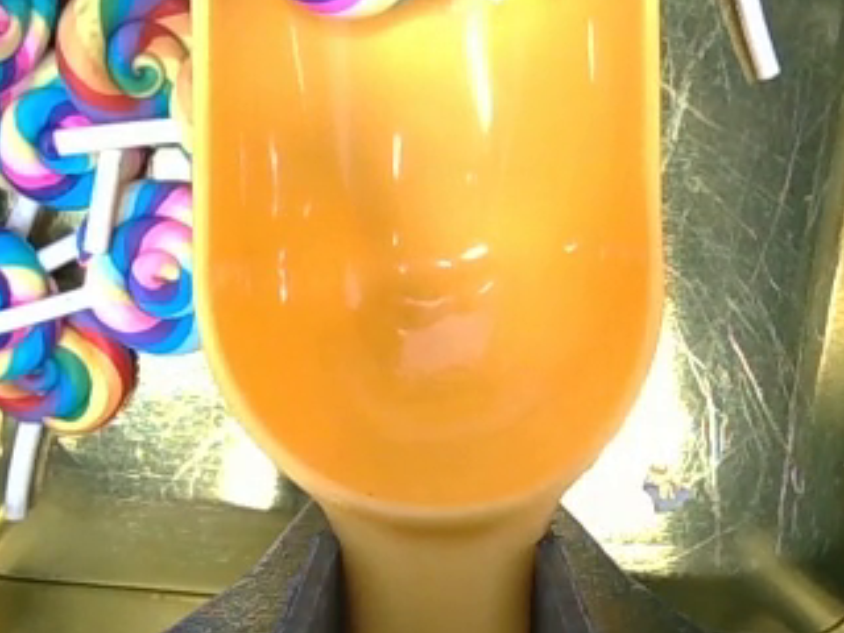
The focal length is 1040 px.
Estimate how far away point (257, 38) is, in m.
0.124
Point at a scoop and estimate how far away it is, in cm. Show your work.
Position in the image: (431, 251)
Edge pixels: (227, 397), (633, 392)
Size in the image = √((633 − 227)² + (397 − 392)²) = 406 px
Real size ≈ 4.5 cm
Depth = focal length × real size / size in the image = 1040 × 4.5 / 406 = 11.5 cm
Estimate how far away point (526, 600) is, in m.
0.117
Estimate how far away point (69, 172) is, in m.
0.165
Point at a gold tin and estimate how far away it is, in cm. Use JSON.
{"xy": [837, 473], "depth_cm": 20.2}
